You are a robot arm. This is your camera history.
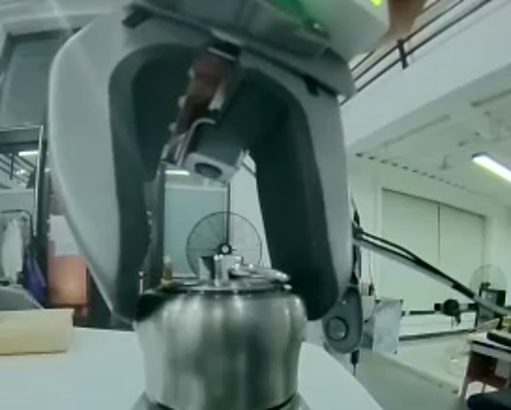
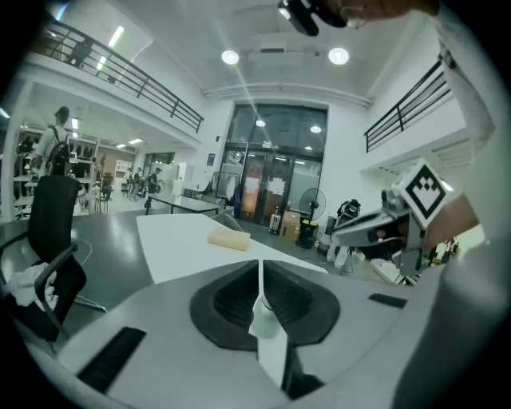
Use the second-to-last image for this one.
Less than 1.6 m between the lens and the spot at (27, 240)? no
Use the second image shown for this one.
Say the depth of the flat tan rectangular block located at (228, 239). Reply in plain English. The camera sees the flat tan rectangular block located at (228, 239) at a depth of 0.61 m.
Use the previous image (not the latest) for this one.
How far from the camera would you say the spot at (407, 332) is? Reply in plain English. The range from the camera to the spot at (407, 332) is 3.98 m.
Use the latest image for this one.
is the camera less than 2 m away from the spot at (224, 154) no
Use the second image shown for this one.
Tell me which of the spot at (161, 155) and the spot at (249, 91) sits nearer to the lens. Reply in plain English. Of the two, the spot at (161, 155) and the spot at (249, 91), the one nearest the camera is the spot at (249, 91).
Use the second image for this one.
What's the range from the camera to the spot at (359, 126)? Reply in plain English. From where the picture was taken, the spot at (359, 126) is about 2.70 m away.
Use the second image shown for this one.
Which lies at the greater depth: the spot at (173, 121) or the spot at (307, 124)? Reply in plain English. Comparing the spot at (307, 124) and the spot at (173, 121), the more distant object is the spot at (307, 124).
